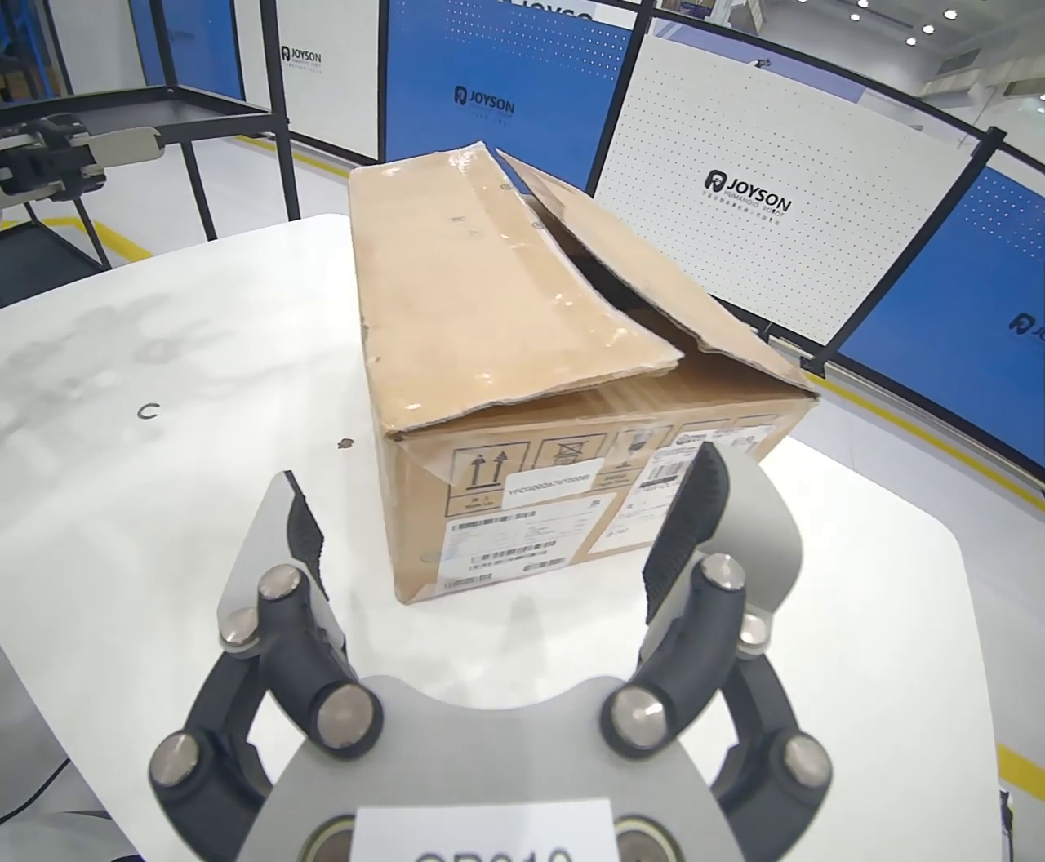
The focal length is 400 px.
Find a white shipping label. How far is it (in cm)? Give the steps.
Position in the image: (495, 546)
Edge pixels: (440, 558), (596, 523)
Span in pixels = sqrt((596 - 440)^2 + (558 - 523)^2) = 160 px
Real span: about 9.9 cm
Depth = focal length * real span / span in pixels = 400 * 9.9 / 160 = 24.8 cm
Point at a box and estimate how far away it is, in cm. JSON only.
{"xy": [502, 468], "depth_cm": 17.7}
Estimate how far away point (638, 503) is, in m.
0.252
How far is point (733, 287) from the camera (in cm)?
212.1
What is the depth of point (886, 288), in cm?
176.9
